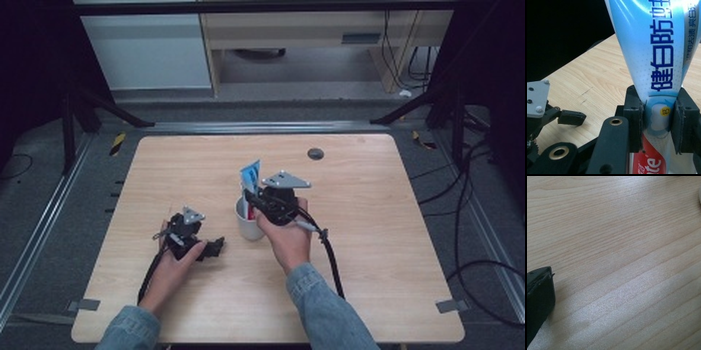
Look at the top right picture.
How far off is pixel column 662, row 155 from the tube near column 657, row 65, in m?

Around 0.055 metres

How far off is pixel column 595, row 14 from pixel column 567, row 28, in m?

Around 0.301 metres

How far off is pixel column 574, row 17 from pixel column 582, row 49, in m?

Around 0.273 metres

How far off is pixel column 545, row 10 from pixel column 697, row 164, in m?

Around 1.311 metres

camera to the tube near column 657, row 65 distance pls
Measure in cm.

Around 7.3 centimetres

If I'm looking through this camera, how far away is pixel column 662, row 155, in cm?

Around 9.0 centimetres

